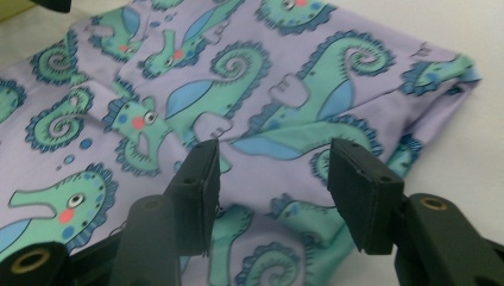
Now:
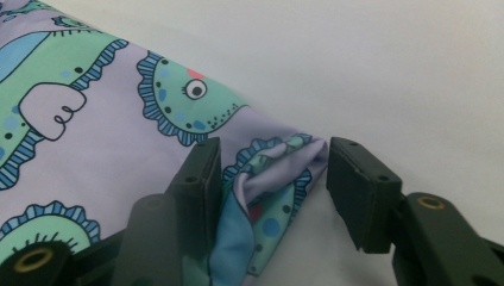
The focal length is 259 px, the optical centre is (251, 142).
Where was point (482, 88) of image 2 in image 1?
out of view
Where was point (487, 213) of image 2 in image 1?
out of view
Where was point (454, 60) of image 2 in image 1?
out of view
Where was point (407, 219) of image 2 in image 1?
on the gripper
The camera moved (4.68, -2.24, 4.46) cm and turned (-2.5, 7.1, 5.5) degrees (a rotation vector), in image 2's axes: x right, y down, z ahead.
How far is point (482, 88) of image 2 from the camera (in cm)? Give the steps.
Match in image 1: out of view, so can't triangulate
Depth ≈ 13.2 cm
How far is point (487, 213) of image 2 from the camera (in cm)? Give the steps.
Match in image 1: out of view, so can't triangulate
Depth ≈ 10.1 cm
